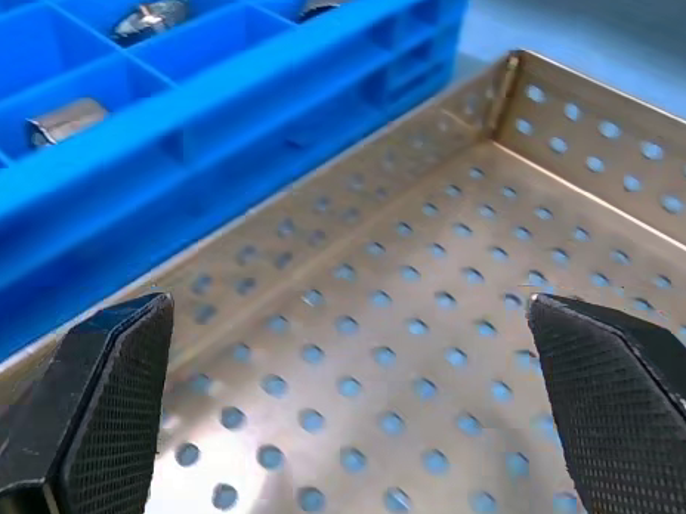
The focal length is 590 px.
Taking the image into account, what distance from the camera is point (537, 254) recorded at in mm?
203

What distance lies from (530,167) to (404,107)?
0.054 m

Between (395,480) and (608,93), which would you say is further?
(608,93)

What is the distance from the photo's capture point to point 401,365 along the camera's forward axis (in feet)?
0.561

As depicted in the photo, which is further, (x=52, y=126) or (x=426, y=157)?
(x=426, y=157)

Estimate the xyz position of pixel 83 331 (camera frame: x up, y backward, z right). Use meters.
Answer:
(-0.010, -0.077, -0.036)

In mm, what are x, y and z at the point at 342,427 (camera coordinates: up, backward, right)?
(-46, -157, 0)

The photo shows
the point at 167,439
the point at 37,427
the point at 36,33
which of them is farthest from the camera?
the point at 36,33

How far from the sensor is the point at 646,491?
71mm

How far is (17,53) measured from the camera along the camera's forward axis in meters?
0.200

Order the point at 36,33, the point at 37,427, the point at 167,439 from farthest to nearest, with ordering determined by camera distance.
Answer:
1. the point at 36,33
2. the point at 167,439
3. the point at 37,427

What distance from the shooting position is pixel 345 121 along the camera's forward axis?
0.216 meters

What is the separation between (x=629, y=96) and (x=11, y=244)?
198 millimetres

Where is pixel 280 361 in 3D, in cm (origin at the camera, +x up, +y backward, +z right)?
(-3.0, -16.7, -1.8)

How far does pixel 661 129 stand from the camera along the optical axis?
20.4 cm

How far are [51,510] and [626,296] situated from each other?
18.5cm

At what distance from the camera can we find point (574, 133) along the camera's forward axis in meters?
0.222

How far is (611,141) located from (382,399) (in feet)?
0.417

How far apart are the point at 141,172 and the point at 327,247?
0.219 feet

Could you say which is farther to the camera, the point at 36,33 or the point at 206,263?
the point at 36,33

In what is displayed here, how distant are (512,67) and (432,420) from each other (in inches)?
5.31

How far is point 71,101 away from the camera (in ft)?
0.585

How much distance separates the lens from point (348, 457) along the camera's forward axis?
15.2cm
